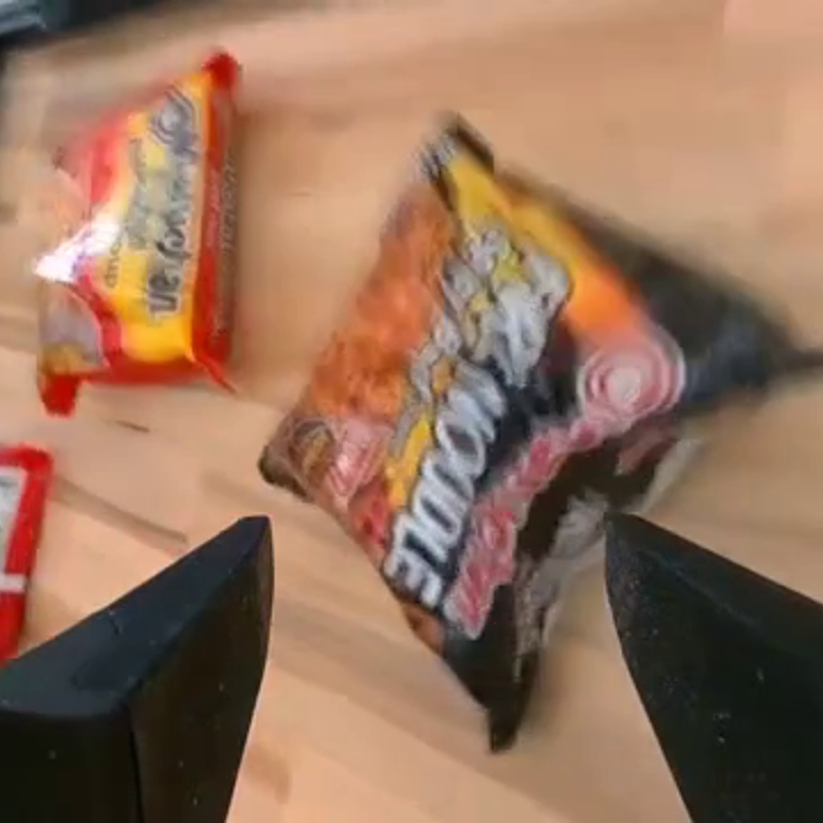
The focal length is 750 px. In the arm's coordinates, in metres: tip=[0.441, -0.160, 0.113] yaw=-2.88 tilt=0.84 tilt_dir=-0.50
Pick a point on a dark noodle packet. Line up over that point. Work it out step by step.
Dark noodle packet: at (533, 494)
Where the gripper would land: (688, 548)
Error right in the image ≈ -0.025 m
Error up in the image ≈ 0.013 m
Image right, in the arm's axes = (cos(yaw), sin(yaw)) = (cos(-2.88), sin(-2.88)) = (-0.966, -0.259)
Image up, in the arm's axes = (-sin(yaw), cos(yaw)) = (0.259, -0.966)
Move = error right × image right + error up × image up = -0.025 × (-0.966, -0.259) + 0.013 × (0.259, -0.966) = (0.028, -0.006) m
Target = tip + move = (0.441, -0.160) + (0.028, -0.006) = (0.469, -0.166) m
Distance to move = √(0.028² + (-0.006)²) = 0.029 m
Already lined up (within 0.02 m)? 0.029 ≥ 0.02, so no
